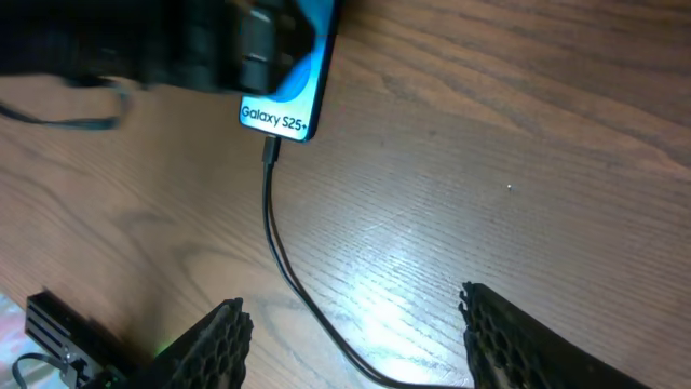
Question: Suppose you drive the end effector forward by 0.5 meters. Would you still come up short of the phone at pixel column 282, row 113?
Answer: nope

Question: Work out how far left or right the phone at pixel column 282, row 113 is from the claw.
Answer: left 50 millimeters

